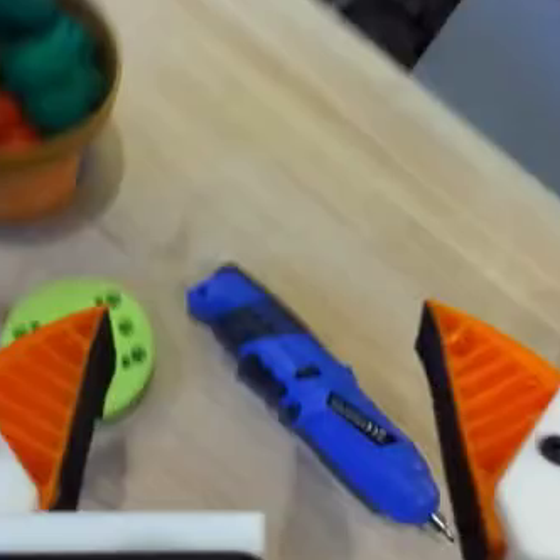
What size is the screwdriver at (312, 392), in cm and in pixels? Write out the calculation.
True span ≈ 22.2 cm
Endpoints: (201, 281), (442, 522)
Apparent span = √((442 - 201)² + (522 - 281)²) = 341 px
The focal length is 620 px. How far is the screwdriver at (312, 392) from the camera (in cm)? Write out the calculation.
Depth = focal length × true span / apparent span = 620 × 22.2 / 341 = 40.4 cm
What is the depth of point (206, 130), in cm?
48.3
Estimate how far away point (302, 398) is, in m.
0.38
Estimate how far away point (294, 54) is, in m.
0.55
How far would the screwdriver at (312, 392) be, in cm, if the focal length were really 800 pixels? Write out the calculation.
Depth = focal length × true span / apparent span = 800 × 22.2 / 341 = 52.1 cm
